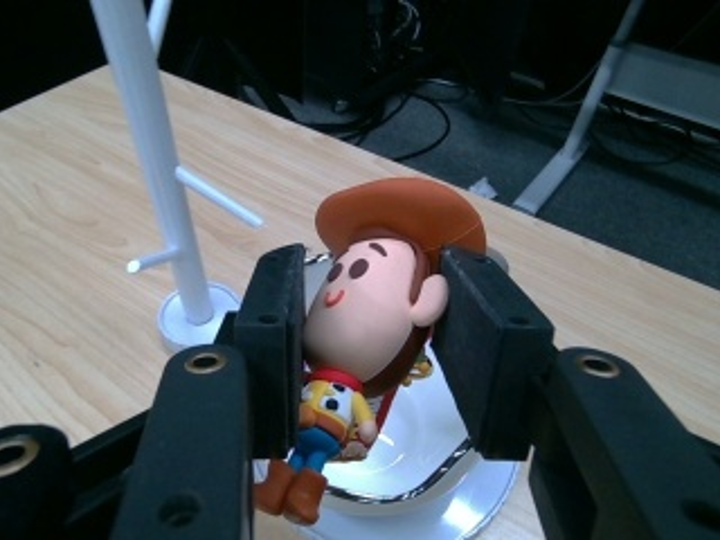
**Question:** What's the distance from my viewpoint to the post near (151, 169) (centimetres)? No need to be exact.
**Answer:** around 25 centimeters

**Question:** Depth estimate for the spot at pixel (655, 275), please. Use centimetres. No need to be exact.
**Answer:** around 42 centimeters

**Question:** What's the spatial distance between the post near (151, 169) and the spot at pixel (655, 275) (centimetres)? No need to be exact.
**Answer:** around 39 centimeters

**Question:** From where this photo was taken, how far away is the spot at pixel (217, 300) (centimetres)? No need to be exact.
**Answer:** around 35 centimeters

